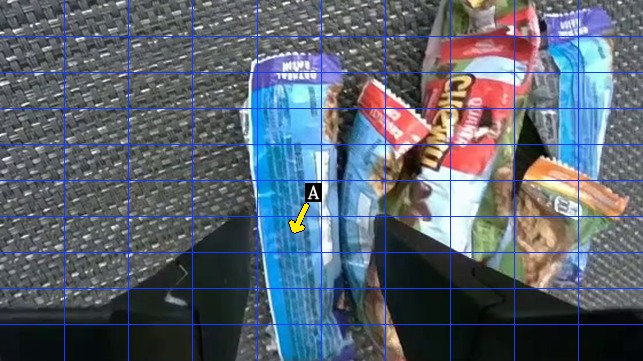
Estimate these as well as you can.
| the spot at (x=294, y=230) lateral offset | left: 5 mm |
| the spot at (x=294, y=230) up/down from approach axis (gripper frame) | down: 11 mm |
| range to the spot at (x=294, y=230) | 130 mm |
